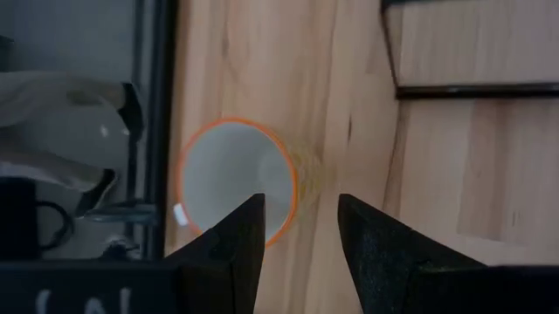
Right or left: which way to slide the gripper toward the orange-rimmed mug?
Left, as far as I can tell.

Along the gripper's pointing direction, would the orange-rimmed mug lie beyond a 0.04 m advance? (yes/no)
yes

